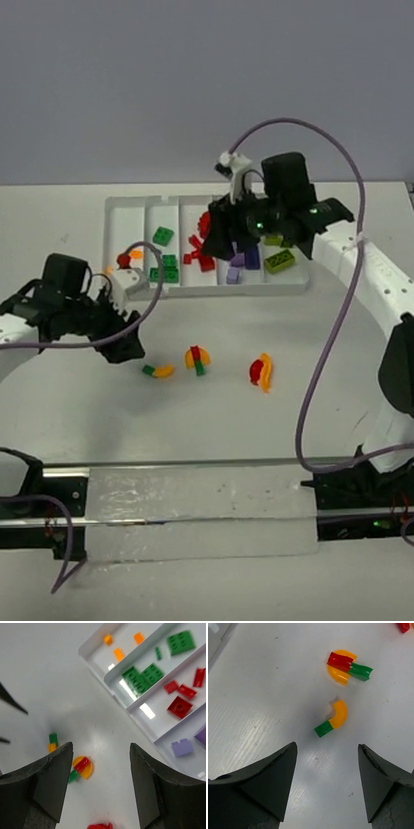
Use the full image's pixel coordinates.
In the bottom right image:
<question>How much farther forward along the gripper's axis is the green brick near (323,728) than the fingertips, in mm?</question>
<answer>72 mm.</answer>
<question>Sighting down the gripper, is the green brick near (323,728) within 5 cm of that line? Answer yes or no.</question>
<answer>No.</answer>
